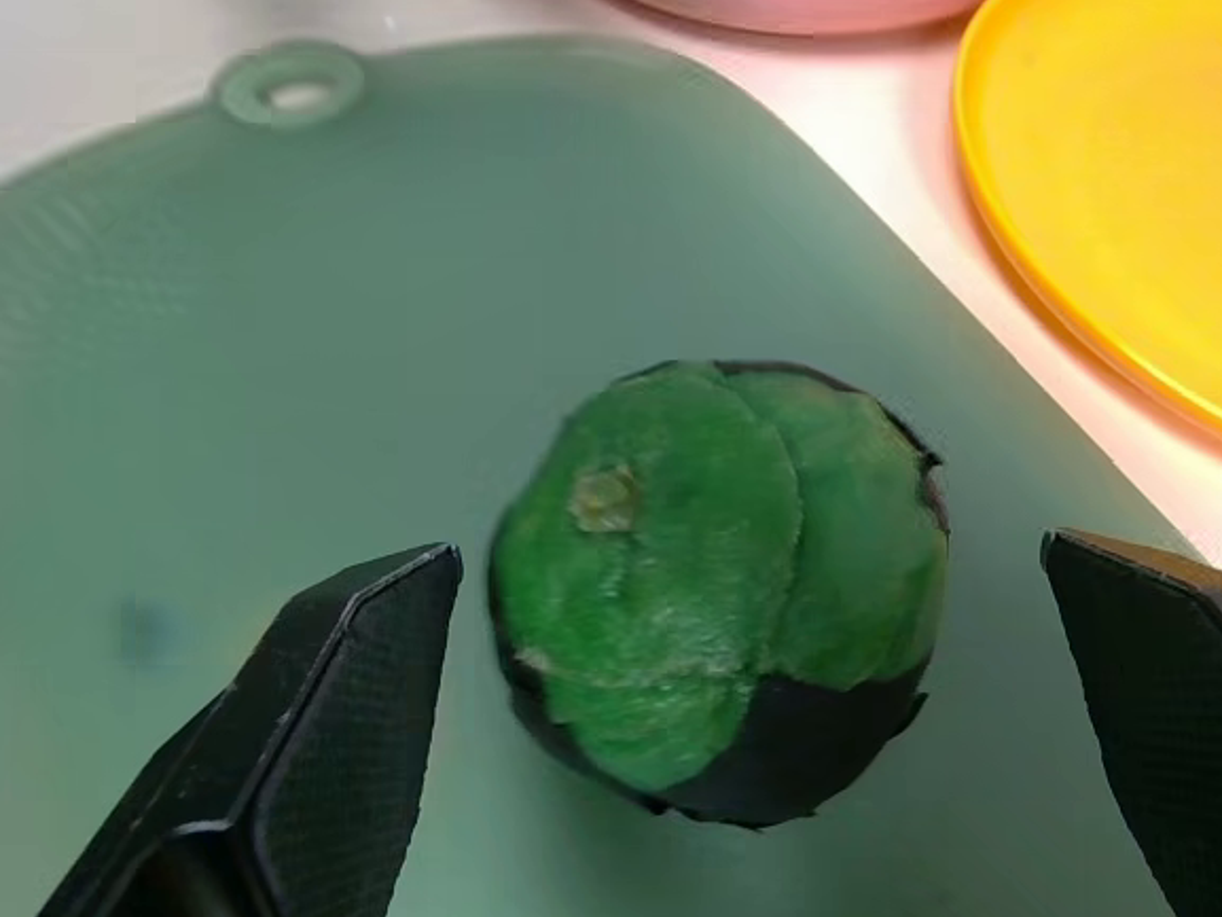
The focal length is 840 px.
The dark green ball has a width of 5.7 cm.
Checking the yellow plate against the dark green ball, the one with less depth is the dark green ball.
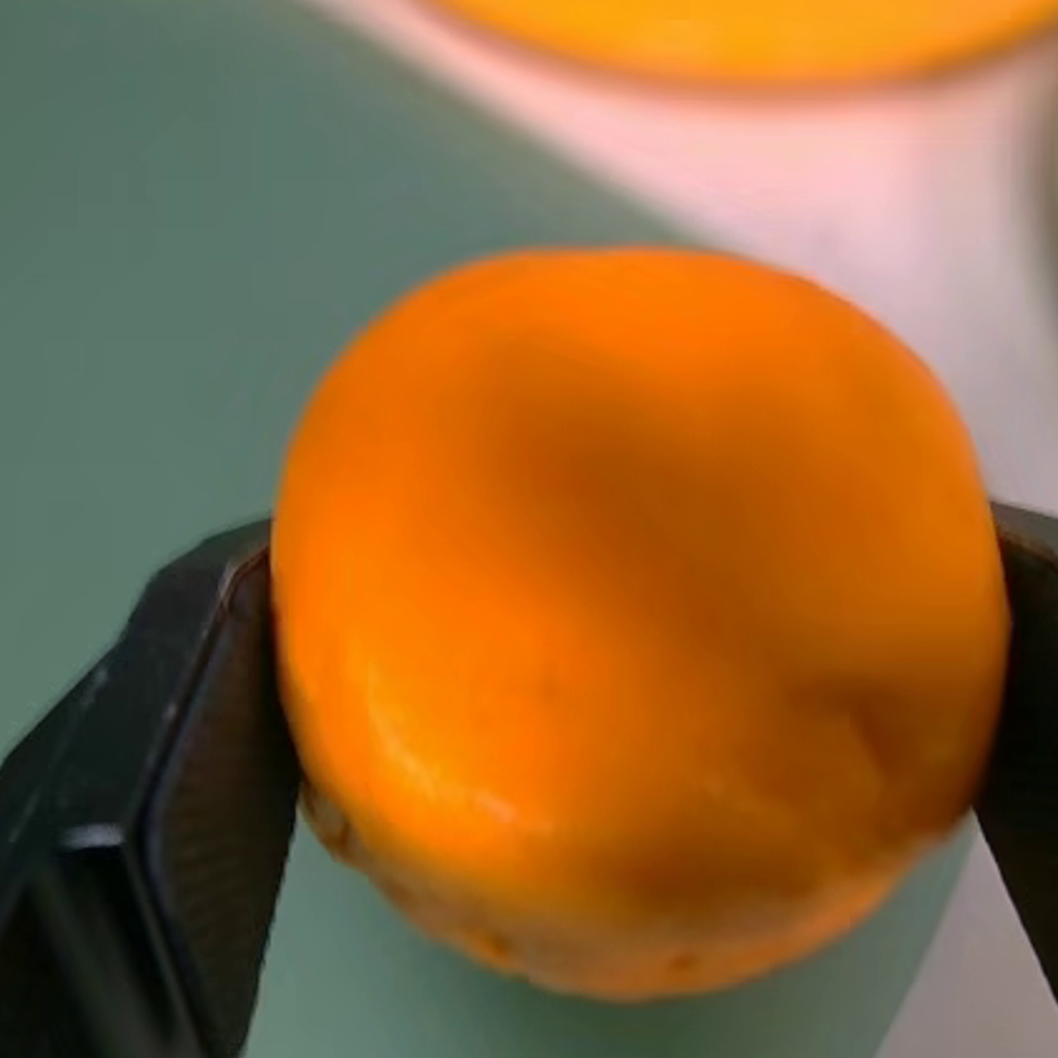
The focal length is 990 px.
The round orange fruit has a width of 5.4 cm.
